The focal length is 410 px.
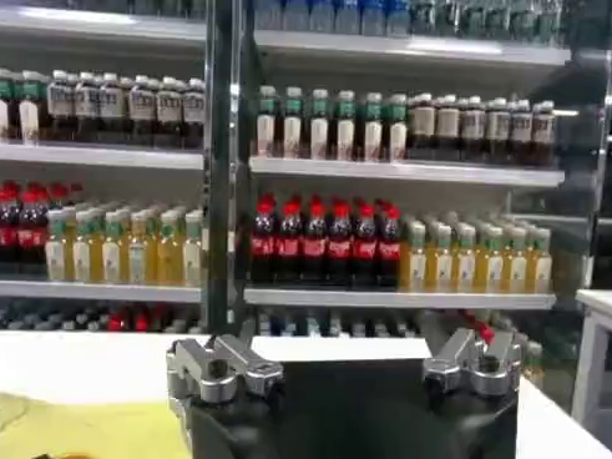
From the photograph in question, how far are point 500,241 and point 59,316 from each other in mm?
1335

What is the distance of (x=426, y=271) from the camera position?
45.34 inches

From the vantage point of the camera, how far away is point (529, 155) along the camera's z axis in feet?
3.816

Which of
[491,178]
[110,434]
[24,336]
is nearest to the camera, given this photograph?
[110,434]

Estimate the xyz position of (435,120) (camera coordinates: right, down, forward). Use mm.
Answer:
(368, -309, 1155)

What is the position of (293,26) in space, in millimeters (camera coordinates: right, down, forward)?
(-33, -567, 1169)

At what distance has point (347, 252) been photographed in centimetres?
114.4

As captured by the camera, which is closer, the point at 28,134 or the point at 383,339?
the point at 383,339

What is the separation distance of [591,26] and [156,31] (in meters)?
1.181

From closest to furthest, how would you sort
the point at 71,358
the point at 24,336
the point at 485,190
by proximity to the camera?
the point at 71,358 → the point at 24,336 → the point at 485,190

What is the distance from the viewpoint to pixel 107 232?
1152mm

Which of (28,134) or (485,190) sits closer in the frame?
(28,134)

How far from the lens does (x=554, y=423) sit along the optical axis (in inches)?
16.73

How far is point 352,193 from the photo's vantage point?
1415mm

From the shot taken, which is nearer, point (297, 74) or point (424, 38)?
point (424, 38)

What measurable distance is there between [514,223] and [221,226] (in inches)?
34.16

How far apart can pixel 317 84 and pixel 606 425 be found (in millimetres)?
1678

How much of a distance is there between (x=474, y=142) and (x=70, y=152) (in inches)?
43.15

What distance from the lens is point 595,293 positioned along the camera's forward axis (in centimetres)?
97.3

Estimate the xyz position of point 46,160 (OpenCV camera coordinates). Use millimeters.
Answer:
(-680, -181, 1122)

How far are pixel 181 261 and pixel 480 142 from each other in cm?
90.4

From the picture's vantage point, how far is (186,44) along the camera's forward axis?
1198 mm

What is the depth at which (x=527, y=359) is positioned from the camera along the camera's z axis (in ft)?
3.766
